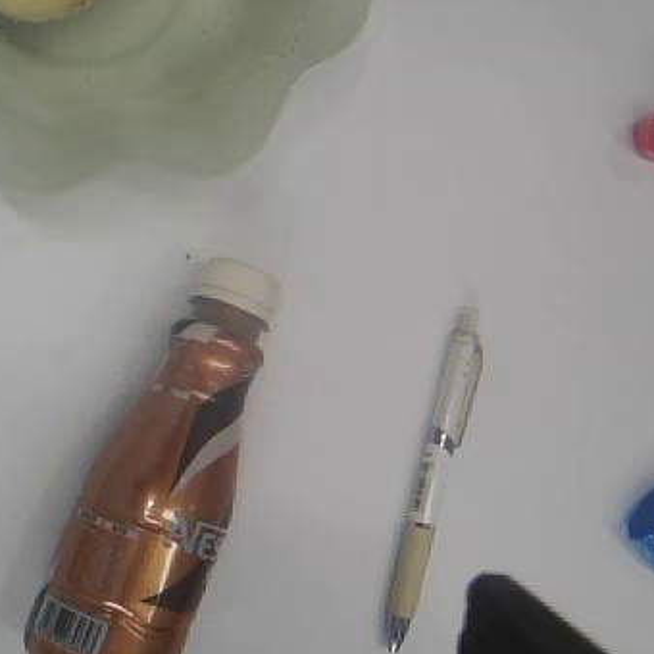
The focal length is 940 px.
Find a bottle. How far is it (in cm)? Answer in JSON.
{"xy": [110, 620], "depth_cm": 32.9}
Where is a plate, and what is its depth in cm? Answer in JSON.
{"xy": [174, 72], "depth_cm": 38.7}
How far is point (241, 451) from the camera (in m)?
0.394
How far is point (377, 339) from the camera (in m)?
0.403
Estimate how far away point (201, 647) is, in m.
0.390
